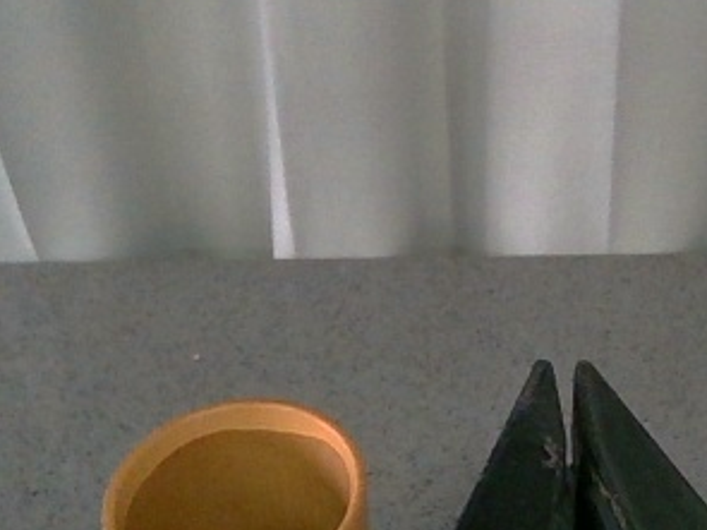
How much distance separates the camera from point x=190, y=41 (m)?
0.598
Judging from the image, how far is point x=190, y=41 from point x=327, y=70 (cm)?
9.6
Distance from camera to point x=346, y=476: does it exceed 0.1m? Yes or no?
yes
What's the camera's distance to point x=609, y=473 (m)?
0.081
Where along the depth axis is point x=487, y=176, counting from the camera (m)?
0.615
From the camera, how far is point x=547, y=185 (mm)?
598
